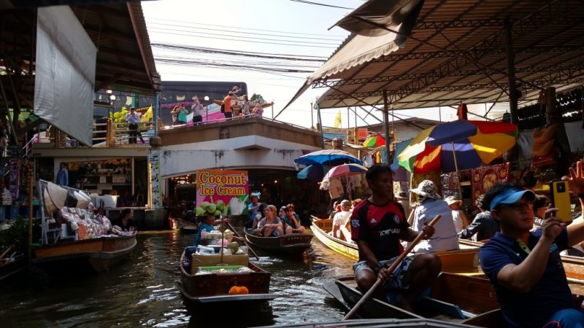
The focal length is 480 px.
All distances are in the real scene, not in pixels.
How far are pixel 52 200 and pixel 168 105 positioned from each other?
1226 inches

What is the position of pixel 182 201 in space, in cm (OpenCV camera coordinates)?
(-696, 238, 3052)

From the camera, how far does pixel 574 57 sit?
47.4ft

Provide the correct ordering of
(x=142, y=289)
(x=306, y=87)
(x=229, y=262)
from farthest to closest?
(x=306, y=87)
(x=142, y=289)
(x=229, y=262)

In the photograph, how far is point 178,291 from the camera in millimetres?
9094

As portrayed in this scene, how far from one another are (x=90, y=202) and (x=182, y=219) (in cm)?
939

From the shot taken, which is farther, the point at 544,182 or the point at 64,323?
the point at 544,182

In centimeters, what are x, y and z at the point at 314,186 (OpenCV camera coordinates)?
(130, 126, 2731)

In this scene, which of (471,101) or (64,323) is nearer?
(64,323)

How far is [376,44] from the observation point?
376 inches

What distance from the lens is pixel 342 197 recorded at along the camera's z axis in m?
19.6

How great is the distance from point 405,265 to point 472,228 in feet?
12.4

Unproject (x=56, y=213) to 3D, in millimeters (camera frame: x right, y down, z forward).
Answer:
(-5400, 1130, 11055)

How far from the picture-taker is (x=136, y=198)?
2153cm

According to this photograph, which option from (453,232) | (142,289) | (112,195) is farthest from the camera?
(112,195)

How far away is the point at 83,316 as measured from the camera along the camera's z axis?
7.35m

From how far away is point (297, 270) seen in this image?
36.8 ft

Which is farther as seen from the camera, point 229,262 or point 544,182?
point 544,182

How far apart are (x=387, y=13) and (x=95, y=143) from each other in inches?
790

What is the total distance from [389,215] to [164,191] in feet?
66.7

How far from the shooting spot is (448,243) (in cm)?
655

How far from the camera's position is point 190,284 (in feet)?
22.5

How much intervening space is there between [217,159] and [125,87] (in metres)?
7.99
